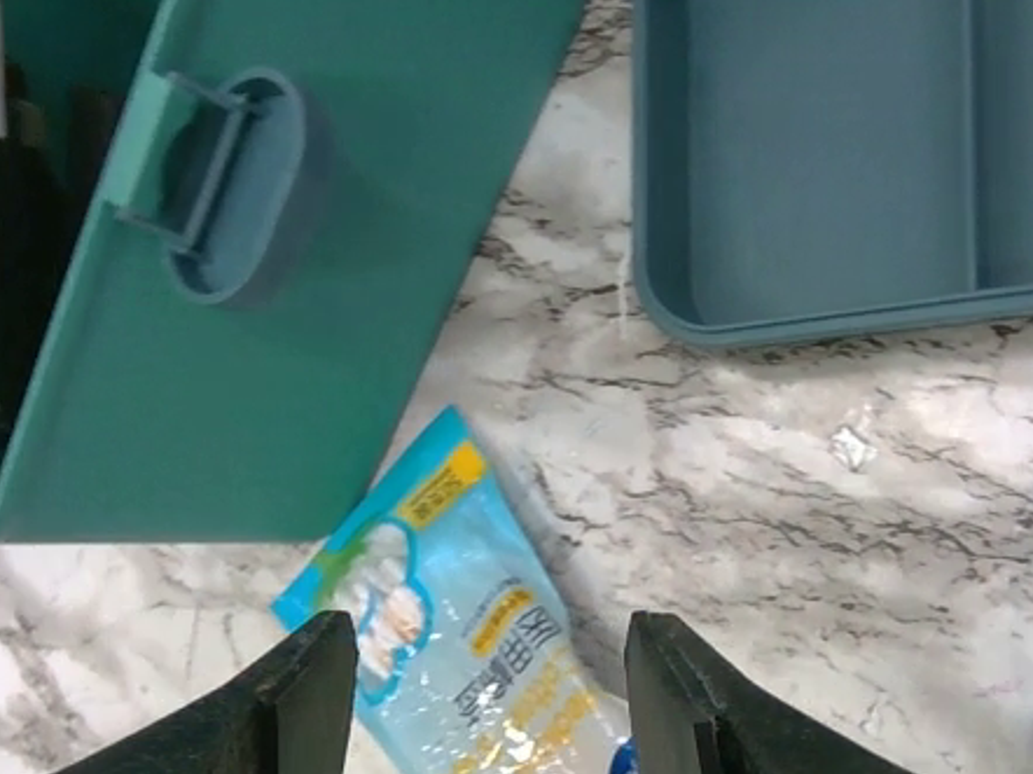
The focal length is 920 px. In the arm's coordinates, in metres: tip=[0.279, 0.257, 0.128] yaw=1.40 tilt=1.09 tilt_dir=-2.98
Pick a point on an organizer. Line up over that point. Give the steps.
Organizer: pixel (893, 139)
Going straight down, the gripper lands at: (729, 624)
Error right in the image ≈ 0.049 m
Error up in the image ≈ 0.117 m
Image right, in the arm's axes = (cos(yaw), sin(yaw)) = (cos(1.40), sin(1.40)) = (0.170, 0.985)
Image up, in the arm's axes = (-sin(yaw), cos(yaw)) = (-0.985, 0.170)
Move = error right · image right + error up · image up = 0.049 · (0.170, 0.985) + 0.117 · (-0.985, 0.170) = (-0.107, 0.068) m
New position = tip + move = (0.279, 0.257) + (-0.107, 0.068) = (0.172, 0.325) m
Length of the move = √((-0.107)² + 0.068²) = 0.127 m
Lined up already (within 0.02 m)? 0.127 ≥ 0.02, so no
